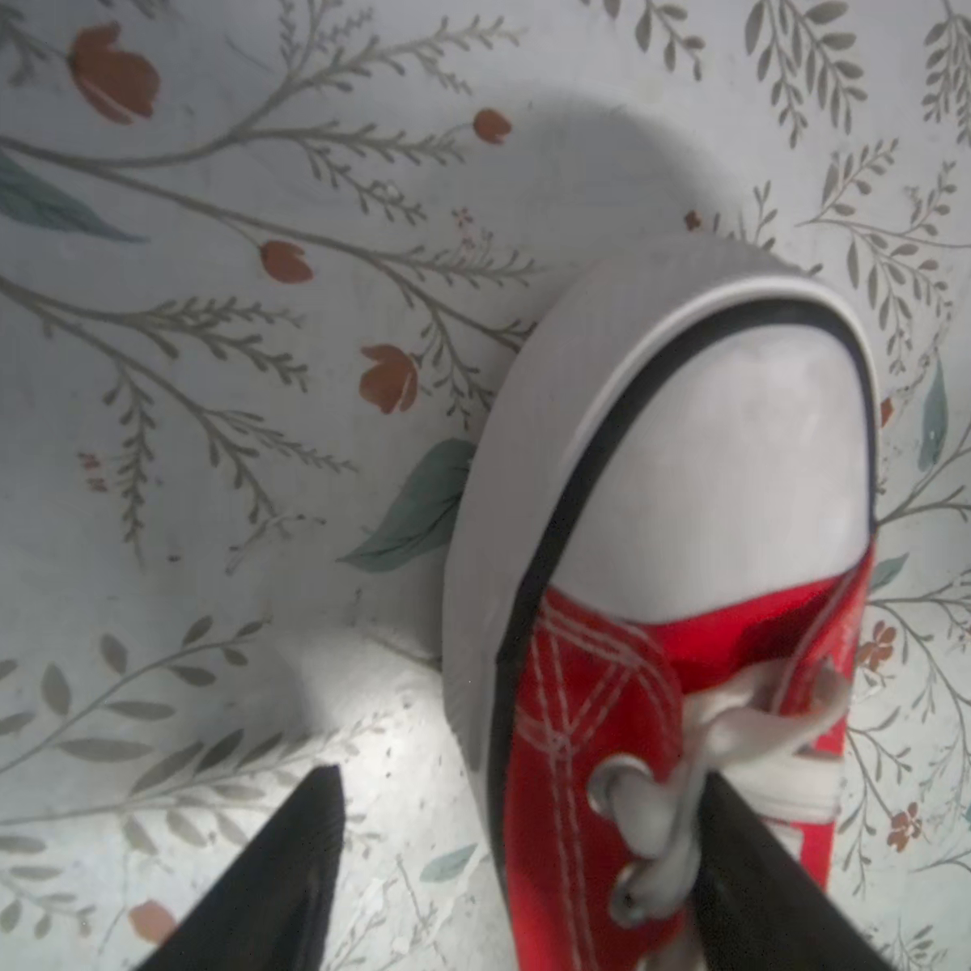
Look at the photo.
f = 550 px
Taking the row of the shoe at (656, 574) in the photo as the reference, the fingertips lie below it.
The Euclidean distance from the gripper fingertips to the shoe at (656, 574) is 0.048 metres.
